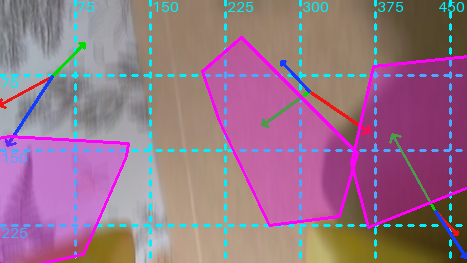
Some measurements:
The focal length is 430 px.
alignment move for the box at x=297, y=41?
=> Correction is 18mm to the right and 37mm up.
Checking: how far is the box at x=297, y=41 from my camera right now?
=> 101mm or so.
